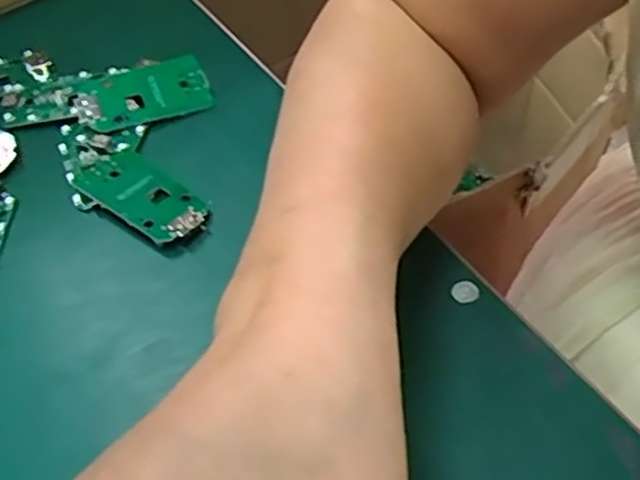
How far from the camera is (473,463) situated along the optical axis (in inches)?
9.25

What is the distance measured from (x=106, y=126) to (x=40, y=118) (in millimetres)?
40

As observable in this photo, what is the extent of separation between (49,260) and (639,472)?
240mm

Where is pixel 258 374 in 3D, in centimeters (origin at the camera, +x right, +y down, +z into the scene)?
(-1.2, 2.7, 14.3)

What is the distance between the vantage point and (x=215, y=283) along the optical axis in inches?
11.44

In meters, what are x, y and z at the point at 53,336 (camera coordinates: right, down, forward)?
(-0.105, 0.038, 0.283)

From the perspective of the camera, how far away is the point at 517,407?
9.56 inches

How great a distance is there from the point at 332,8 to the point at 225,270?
0.116 meters

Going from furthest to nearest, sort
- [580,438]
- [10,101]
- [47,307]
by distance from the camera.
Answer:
[10,101] > [47,307] > [580,438]

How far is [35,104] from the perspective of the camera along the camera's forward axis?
0.363 m

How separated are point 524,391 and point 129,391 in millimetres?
141

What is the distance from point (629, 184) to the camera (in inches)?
12.93

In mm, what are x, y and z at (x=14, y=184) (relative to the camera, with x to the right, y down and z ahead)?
(-141, -26, 333)

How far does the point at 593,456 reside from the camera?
0.763 ft

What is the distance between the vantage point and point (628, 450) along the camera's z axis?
0.765 ft

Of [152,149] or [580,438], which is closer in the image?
[580,438]

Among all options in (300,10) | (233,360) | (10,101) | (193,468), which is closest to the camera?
(193,468)

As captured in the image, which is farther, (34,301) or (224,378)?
(34,301)

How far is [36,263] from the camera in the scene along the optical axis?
0.306 m

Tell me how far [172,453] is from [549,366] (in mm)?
162

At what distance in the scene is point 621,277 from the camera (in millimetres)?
292

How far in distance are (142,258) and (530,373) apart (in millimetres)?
162
